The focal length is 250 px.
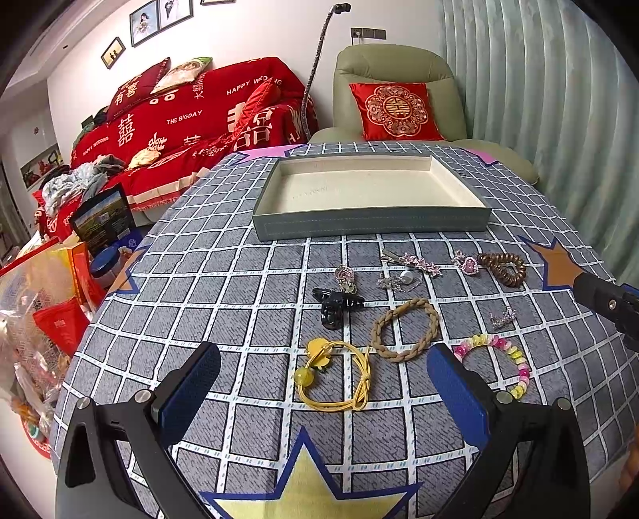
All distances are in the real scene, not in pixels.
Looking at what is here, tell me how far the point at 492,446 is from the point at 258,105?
1.31m

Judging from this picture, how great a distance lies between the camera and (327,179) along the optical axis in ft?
1.27

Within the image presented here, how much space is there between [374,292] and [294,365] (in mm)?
93

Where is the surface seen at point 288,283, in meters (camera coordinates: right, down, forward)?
(-0.031, 0.009, 0.227)

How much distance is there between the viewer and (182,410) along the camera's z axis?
2.61 inches

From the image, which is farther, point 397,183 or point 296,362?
point 397,183

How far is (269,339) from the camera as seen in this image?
18.5 centimetres

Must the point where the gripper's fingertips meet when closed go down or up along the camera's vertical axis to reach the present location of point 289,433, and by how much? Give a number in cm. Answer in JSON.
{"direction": "down", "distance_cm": 6.6}

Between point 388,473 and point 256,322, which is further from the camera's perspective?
point 256,322

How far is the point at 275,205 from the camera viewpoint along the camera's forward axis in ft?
1.09

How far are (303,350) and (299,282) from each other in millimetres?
69

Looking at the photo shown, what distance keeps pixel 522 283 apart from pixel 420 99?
1.19 m

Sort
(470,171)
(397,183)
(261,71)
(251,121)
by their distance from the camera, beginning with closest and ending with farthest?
(397,183), (470,171), (251,121), (261,71)

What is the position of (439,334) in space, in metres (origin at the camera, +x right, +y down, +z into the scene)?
(0.092, 0.048, 0.174)

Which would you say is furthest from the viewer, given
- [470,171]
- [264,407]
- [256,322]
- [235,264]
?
[470,171]

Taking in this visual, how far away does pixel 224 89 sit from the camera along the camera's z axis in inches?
47.58

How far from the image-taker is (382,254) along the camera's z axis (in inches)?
9.68

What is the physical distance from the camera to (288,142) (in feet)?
3.02

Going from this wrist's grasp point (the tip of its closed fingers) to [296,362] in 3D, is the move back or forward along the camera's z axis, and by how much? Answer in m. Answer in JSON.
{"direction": "forward", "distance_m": 0.039}

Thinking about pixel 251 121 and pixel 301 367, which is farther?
pixel 251 121

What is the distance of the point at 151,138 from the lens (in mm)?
1320

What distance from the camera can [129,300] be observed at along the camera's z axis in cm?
22.3

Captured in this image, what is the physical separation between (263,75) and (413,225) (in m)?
1.60

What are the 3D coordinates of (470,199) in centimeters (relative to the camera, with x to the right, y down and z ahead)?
(20.8, -10.4, 29.1)

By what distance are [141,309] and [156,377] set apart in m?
0.09

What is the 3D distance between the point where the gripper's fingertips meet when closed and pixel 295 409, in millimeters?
59

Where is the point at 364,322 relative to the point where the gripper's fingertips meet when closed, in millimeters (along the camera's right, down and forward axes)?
(33, 4, 60)
